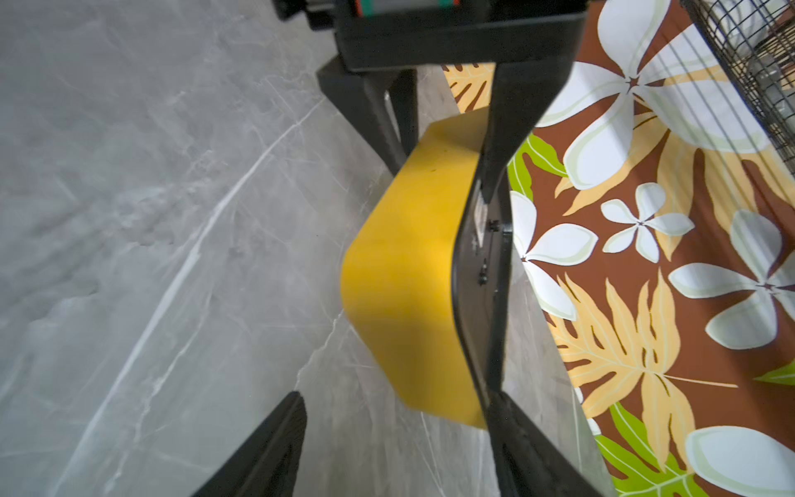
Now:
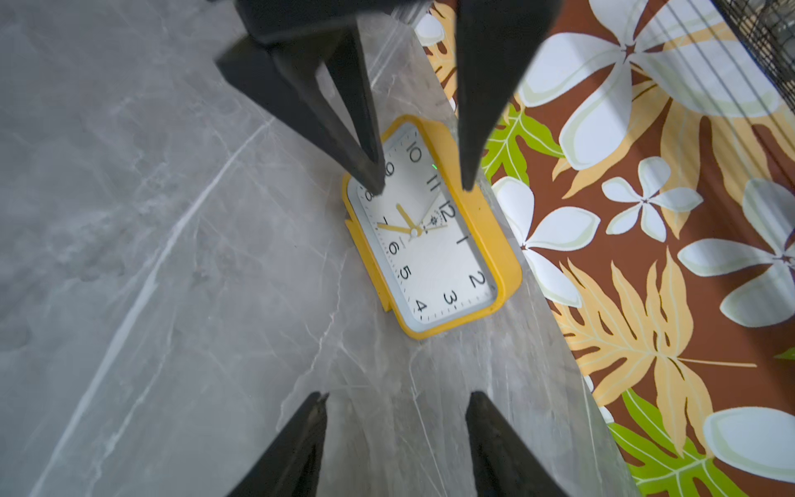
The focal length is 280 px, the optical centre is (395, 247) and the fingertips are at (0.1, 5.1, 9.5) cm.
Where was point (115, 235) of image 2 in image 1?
[167, 209]
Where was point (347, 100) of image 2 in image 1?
[397, 114]
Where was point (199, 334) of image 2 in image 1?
[232, 302]
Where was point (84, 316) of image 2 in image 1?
[141, 275]
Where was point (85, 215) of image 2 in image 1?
[144, 189]
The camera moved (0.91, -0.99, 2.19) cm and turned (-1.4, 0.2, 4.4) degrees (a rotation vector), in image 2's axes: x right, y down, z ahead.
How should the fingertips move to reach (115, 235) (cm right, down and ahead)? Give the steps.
Same point in image 1: (167, 209)
Lens distortion: small
With the camera's turn undone = (167, 209) rotated by (1.4, -0.2, -4.4) degrees = (162, 220)
Parallax in x = 162 - 115 = 47 px
Pixels from centre = 162 - 395 = -233 px
Depth = (focal length × move right - pixels from centre × move ahead) / parallax = (280 × 0.91 - (-233) × 2.19) / 47 = (254.8 - (-510.27)) / 47 = 765.07 / 47 = 16.3 cm
Right of the camera = (x - centre x) × depth / focal length = (115 - 395) × 16.3 / 280 = -16.3 cm
Down from the camera = (y - centre y) × depth / focal length = (235 - 247) × 16.3 / 280 = -0.7 cm
Offset = (right, down, depth) - fingertips = (-16.3, -0.7, 16.3) - (0.1, 5.1, 9.5) = (-16.4, -5.8, 6.8) cm
Between the fingers? no
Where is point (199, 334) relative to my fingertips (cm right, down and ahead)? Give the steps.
Same point in image 1: (232, 302)
Lens distortion: small
With the camera's turn undone = (232, 302) rotated by (1.4, -0.2, -4.4) degrees = (236, 307)
Parallax in x = 236 - 199 = 37 px
Pixels from centre = 236 - 395 = -159 px
Depth = (focal length × move right - pixels from centre × move ahead) / parallax = (280 × 0.91 - (-159) × 2.19) / 37 = (254.8 - (-348.21)) / 37 = 603.01 / 37 = 16.3 cm
Right of the camera ≈ -11.4 cm
Down from the camera ≈ 4.8 cm
Offset = (right, down, depth) - fingertips = (-11.4, 4.8, 16.3) - (0.1, 5.1, 9.5) = (-11.5, -0.3, 6.8) cm
Between the fingers? no
